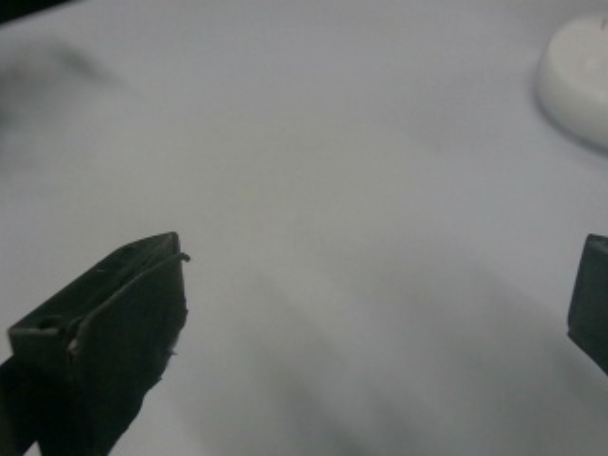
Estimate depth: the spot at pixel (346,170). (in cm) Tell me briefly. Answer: The spot at pixel (346,170) sits 22 centimetres from the camera.
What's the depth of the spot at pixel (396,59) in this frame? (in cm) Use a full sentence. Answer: The spot at pixel (396,59) is at a depth of 29 centimetres.
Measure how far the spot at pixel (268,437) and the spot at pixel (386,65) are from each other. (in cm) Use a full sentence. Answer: The estimated distance from the spot at pixel (386,65) to the spot at pixel (268,437) is 25 centimetres.
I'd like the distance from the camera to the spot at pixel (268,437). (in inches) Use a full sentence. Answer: The distance from the camera to the spot at pixel (268,437) is 6 inches.
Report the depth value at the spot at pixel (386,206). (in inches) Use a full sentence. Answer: In this image, the depth of the spot at pixel (386,206) is roughly 8 inches.
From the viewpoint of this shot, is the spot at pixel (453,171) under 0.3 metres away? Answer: yes
